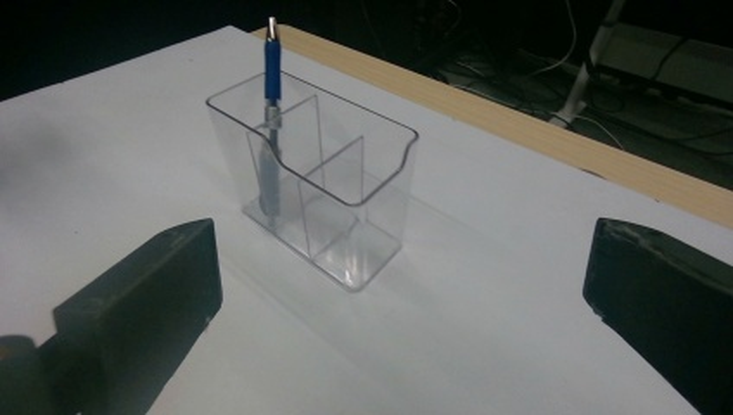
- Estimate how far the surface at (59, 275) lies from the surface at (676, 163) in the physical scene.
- About 180.0 cm.
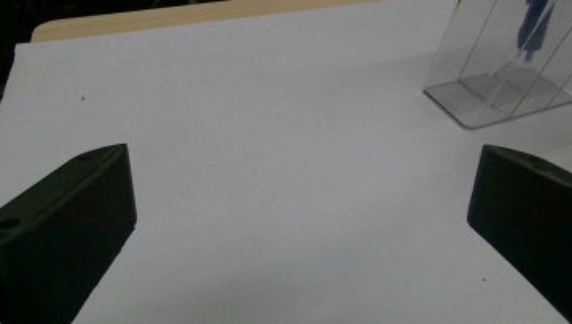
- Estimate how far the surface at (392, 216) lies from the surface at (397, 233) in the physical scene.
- About 1.3 cm.
